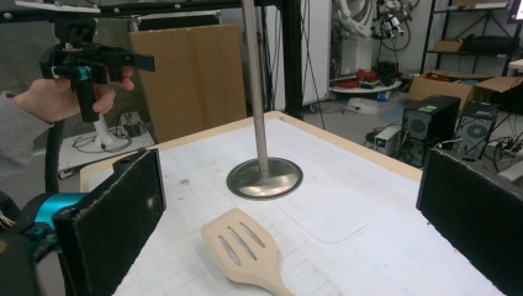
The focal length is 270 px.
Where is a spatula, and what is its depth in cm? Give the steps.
Pixel: (241, 243)
Edge pixels: (224, 273), (275, 244)
Size in pixels = √((275 - 224)² + (273 - 244)²) = 59 px
Actual size ≈ 7.5 cm
Distance from the camera = focal length × actual size / size in pixels = 270 × 7.5 / 59 = 34.3 cm
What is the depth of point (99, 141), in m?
2.197
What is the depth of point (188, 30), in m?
1.812
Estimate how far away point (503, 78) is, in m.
2.209
